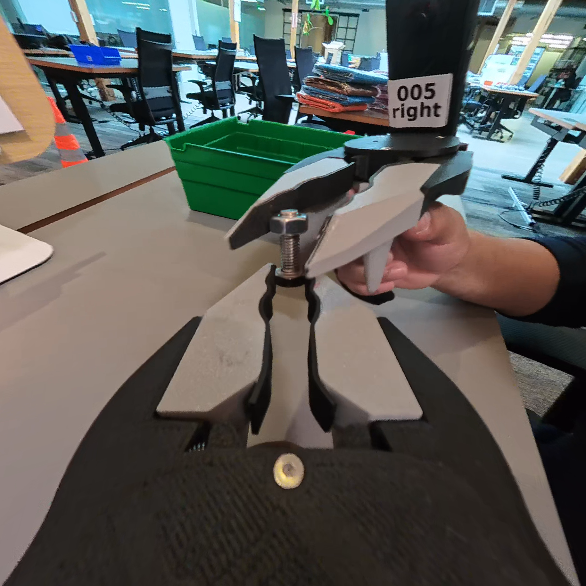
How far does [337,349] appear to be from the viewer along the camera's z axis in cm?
8.2

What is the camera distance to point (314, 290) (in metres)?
0.111

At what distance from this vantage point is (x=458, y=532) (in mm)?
43

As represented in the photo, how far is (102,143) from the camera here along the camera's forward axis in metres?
3.017

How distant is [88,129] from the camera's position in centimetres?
233.2

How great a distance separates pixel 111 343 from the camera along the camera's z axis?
0.748 ft

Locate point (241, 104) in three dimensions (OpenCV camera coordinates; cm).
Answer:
(-94.4, -344.6, 471.1)

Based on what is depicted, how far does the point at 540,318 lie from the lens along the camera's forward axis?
27.4 cm

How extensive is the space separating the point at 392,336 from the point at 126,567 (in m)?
0.081

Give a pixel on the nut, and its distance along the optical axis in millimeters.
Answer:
(289, 224), 115 millimeters

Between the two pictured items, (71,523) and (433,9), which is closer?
(71,523)

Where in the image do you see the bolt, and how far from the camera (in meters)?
(288, 255), 0.126 meters

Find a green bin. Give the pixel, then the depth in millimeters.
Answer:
(237, 170), 340 millimeters

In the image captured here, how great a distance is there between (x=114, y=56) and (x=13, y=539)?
3.271 m

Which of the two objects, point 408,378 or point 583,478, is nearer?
point 408,378

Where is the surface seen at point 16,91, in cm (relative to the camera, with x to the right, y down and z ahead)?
(-24.7, -18.0, 22.9)

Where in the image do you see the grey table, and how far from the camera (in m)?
(84, 316), 0.246 m

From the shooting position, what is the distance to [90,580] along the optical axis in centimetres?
3.8

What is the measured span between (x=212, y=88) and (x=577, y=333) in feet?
13.262

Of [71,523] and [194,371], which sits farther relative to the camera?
[194,371]

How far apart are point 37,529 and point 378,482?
0.667 ft
